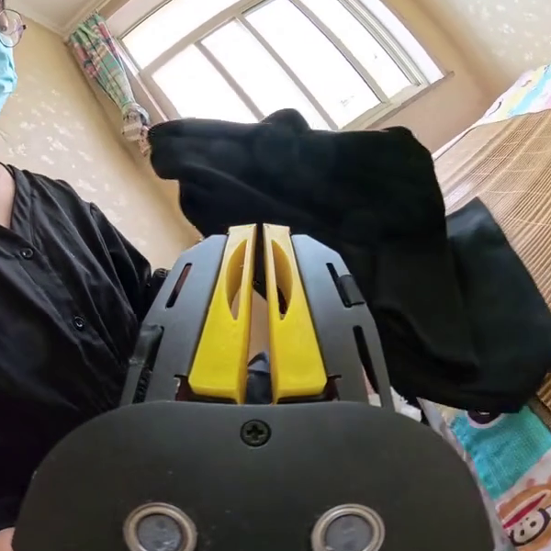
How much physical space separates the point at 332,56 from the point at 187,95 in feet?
3.674

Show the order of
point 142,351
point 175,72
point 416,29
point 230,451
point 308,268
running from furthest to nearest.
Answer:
point 175,72
point 416,29
point 308,268
point 142,351
point 230,451

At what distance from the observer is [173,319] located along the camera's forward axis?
7.6 centimetres

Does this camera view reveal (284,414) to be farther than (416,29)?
No

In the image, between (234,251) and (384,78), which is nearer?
(234,251)

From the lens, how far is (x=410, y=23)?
105.5 centimetres

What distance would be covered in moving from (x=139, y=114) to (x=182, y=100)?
43.3 centimetres

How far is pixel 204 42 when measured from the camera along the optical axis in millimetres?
1401

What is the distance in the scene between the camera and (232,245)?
10.4cm

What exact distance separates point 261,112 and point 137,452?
190.8cm

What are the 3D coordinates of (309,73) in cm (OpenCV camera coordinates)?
(26.4, -139.2, 144.6)

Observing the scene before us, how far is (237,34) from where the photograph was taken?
1372 mm

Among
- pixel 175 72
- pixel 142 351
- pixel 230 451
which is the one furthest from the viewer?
pixel 175 72

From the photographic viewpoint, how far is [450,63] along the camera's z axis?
43.35 inches

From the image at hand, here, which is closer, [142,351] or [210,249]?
[142,351]

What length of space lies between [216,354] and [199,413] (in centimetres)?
2.0

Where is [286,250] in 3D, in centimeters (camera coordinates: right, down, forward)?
(0.4, -1.0, 10.3)

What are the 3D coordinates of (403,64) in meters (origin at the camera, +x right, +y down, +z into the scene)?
(0.967, -1.450, 1.320)

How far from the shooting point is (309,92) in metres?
1.481

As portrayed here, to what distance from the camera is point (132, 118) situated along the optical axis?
126.6 cm

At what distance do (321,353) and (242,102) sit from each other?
6.309 ft

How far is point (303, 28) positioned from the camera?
4.359 feet

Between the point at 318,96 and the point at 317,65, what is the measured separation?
253mm
